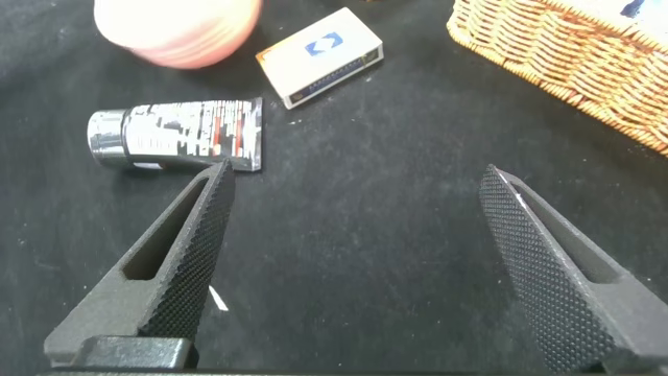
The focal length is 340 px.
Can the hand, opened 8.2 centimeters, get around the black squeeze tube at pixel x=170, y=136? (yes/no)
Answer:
Yes.
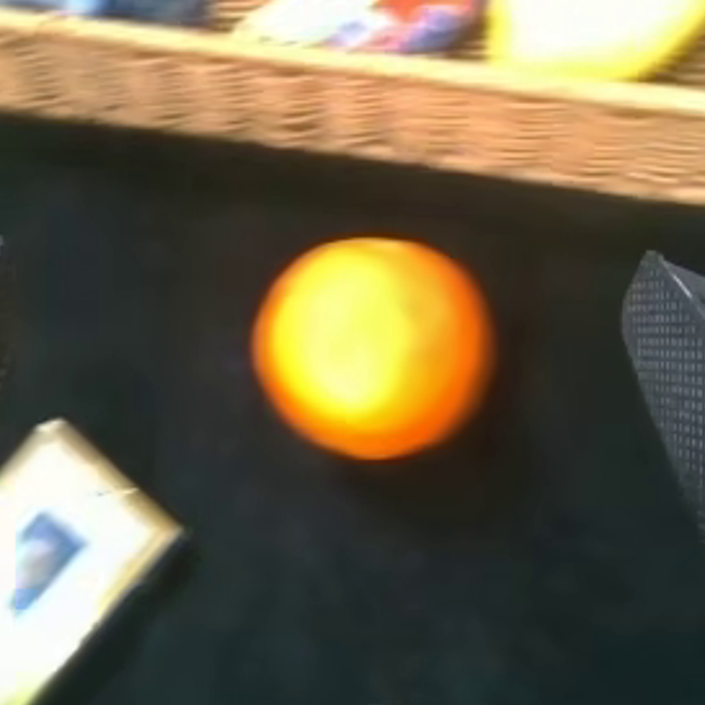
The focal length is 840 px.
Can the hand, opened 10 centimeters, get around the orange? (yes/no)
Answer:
Yes.
